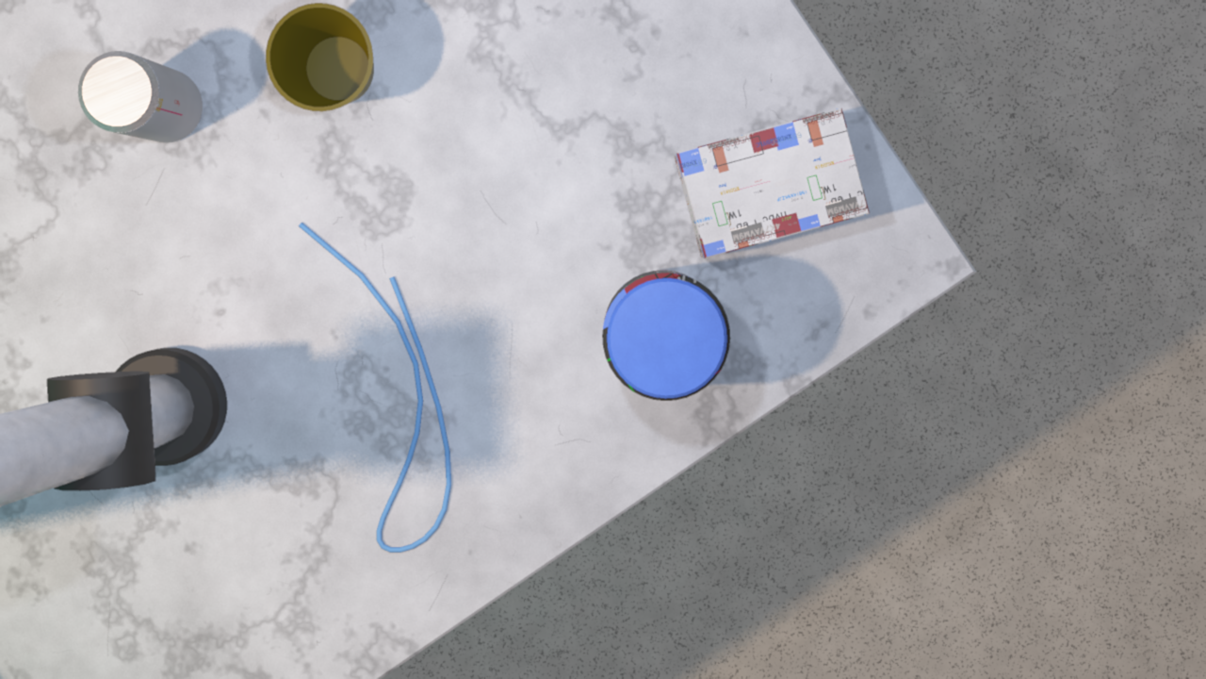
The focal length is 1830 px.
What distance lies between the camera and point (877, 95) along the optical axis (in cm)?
222.6

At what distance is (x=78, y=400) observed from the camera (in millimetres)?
1103

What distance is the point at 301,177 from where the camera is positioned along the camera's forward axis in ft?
4.36

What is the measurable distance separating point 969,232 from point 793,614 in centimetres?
51.5

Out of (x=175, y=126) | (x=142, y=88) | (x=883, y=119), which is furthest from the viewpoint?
(x=883, y=119)

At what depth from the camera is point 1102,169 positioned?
7.310ft

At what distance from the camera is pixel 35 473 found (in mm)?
997

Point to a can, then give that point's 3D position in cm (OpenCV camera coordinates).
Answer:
(139, 97), at (-30.1, -15.7, 119.2)

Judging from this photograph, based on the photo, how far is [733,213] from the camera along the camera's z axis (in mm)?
1258

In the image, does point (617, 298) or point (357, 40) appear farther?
point (357, 40)

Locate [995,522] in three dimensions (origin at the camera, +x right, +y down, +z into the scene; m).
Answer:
(0.482, 0.225, 2.253)

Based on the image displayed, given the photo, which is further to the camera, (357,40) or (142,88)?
(357,40)

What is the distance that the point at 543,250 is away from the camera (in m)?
1.33

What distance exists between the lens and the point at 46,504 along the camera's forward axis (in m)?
1.34

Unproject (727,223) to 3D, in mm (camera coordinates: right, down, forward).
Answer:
(86, -79, 1259)

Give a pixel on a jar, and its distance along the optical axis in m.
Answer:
[665, 335], 1.196 m

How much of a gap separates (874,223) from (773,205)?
10.5 centimetres

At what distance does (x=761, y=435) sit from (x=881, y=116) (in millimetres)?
414

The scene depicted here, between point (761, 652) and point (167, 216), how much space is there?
1.17m
